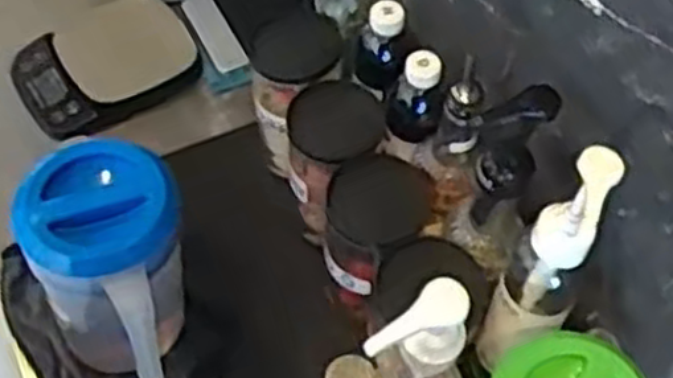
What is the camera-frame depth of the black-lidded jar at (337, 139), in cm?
91.6
